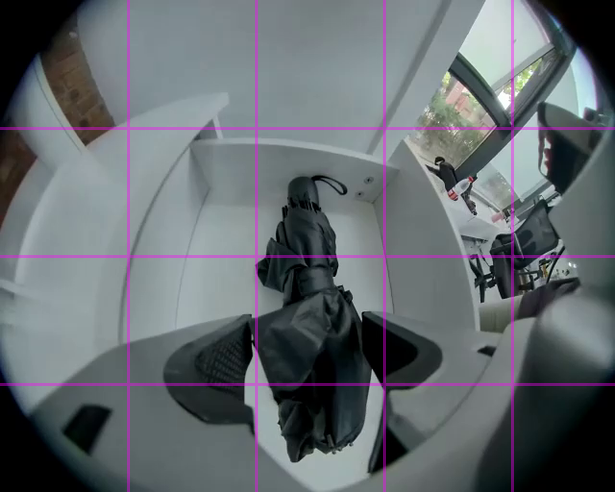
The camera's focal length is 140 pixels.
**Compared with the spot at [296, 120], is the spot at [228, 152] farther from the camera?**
nope

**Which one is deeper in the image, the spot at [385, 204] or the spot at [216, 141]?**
the spot at [385, 204]

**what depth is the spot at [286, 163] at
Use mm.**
around 186 mm

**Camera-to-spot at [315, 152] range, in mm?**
around 173 mm

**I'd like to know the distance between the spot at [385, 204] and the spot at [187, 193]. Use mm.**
around 297 mm

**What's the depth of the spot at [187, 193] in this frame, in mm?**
around 151 mm

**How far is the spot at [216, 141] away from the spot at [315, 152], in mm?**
around 136 mm

